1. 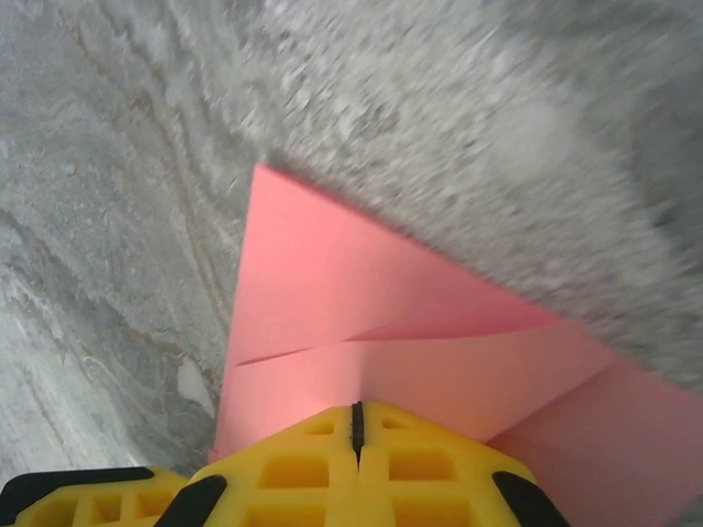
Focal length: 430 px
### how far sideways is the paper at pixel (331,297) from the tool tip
Left: 6 millimetres

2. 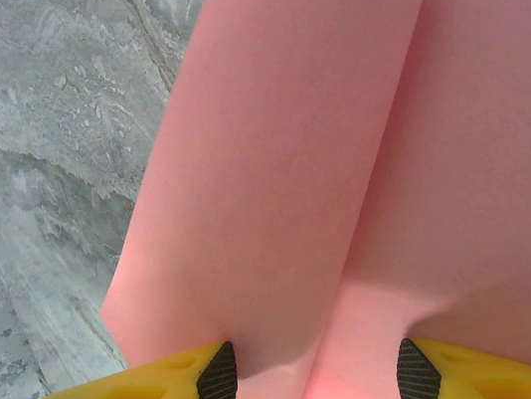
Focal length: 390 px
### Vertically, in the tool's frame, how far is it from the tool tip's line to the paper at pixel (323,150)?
Up: 47 millimetres

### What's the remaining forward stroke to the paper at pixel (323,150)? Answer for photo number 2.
Approx. 14 millimetres

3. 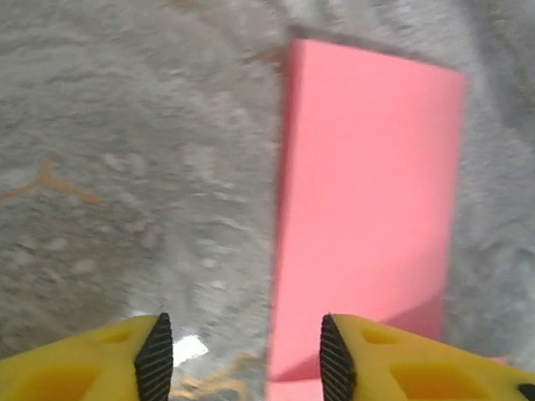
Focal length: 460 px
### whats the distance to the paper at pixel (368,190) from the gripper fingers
Approx. 75 millimetres

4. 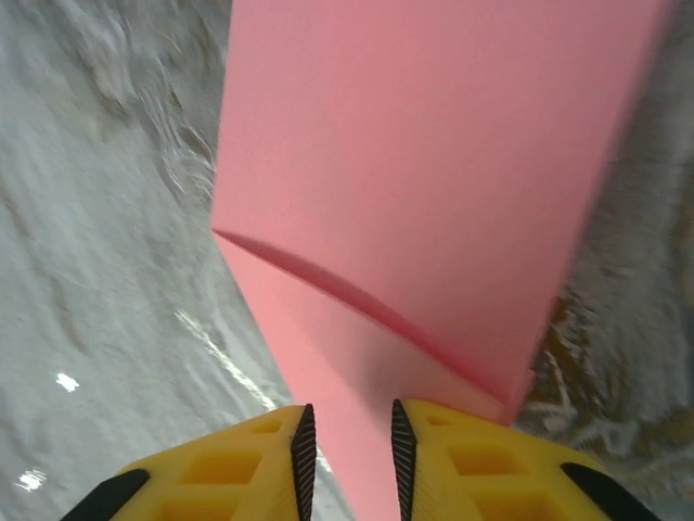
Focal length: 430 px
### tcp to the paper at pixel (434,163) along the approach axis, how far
Approx. 18 millimetres

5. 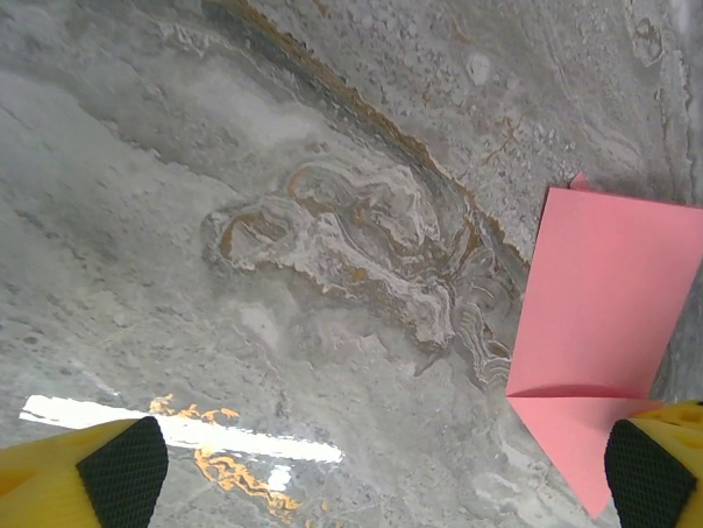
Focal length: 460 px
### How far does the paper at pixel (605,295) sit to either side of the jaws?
Right: 110 millimetres

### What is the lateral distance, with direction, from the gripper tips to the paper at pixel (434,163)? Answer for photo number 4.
Right: 17 millimetres

